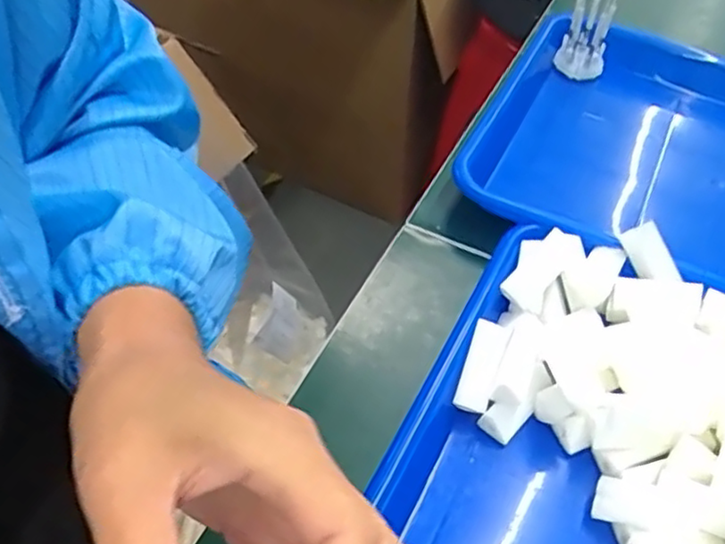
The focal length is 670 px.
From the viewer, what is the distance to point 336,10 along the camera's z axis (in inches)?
48.68

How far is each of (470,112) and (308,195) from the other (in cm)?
45.1

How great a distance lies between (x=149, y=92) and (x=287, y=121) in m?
1.107

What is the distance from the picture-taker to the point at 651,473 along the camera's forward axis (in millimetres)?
293

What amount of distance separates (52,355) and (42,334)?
17 millimetres

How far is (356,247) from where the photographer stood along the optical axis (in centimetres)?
144.5

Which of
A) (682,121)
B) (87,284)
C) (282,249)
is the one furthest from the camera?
(282,249)

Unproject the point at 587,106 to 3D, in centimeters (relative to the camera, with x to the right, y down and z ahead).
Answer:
(17.7, -13.0, 51.8)

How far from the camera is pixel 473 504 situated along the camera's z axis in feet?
1.015

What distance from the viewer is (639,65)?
0.535 metres

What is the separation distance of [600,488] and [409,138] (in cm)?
106.6

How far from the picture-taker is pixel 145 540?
187mm

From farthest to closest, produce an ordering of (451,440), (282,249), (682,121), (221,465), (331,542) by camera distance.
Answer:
1. (282,249)
2. (682,121)
3. (451,440)
4. (221,465)
5. (331,542)

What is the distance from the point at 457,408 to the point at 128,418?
177 millimetres

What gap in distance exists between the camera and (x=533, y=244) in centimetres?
37.9

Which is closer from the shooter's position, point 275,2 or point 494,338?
point 494,338

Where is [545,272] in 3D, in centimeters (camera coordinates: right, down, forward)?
(10.5, 0.1, 37.4)

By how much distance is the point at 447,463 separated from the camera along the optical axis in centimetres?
32.7

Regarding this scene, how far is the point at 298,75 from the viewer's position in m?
1.368

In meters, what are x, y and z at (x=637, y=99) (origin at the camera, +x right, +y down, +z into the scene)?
(0.225, -0.140, 0.532)

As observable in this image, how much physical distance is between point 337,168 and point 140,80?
1.092 m

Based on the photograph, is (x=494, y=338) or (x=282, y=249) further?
(x=282, y=249)
